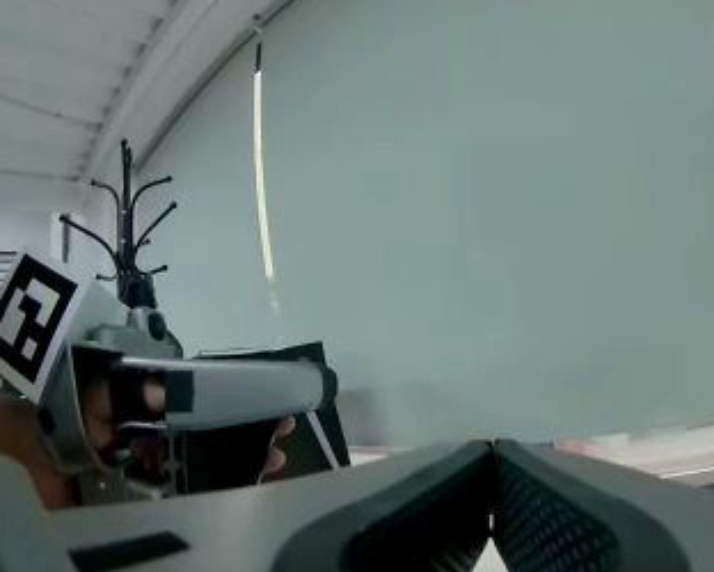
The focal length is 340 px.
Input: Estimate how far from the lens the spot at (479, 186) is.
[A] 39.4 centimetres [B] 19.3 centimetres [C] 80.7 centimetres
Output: [C] 80.7 centimetres
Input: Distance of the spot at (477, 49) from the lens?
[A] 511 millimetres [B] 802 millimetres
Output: [B] 802 millimetres
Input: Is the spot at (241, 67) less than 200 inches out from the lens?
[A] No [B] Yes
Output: [B] Yes
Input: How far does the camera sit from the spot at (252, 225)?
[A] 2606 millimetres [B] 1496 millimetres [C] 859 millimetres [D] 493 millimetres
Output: [B] 1496 millimetres
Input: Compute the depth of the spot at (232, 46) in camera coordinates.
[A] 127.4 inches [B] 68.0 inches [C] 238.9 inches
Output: [B] 68.0 inches
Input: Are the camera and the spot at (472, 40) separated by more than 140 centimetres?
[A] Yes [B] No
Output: [B] No
